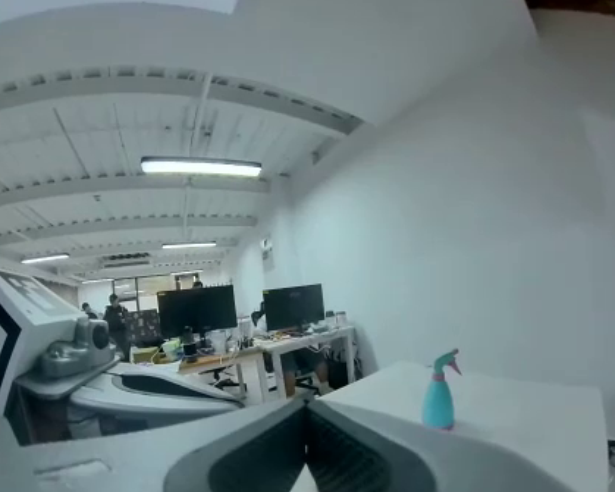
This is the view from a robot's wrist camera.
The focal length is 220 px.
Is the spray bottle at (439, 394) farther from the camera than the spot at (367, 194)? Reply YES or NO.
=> NO
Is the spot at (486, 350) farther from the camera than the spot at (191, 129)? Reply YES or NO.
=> NO
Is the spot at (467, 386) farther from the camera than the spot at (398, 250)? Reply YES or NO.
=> NO
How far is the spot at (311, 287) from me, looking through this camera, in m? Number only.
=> 2.04
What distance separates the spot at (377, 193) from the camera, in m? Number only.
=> 1.90
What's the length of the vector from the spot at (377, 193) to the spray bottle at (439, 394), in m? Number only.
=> 1.74
